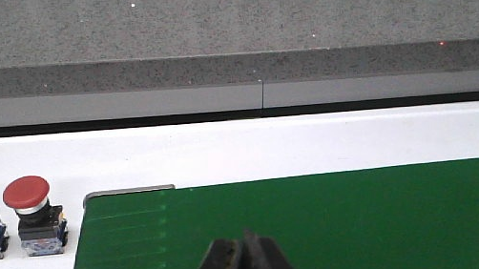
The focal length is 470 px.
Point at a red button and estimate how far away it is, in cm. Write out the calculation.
Location: (25, 192)
Edges: (4, 192), (48, 192)
Size in the image = 48 − 4 = 44 px
Actual size ≈ 3.8 cm
Depth = focal length × actual size / size in the image = 470 × 3.8 / 44 = 40.6 cm
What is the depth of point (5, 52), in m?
0.550
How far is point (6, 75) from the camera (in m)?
0.535
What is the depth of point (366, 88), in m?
0.601
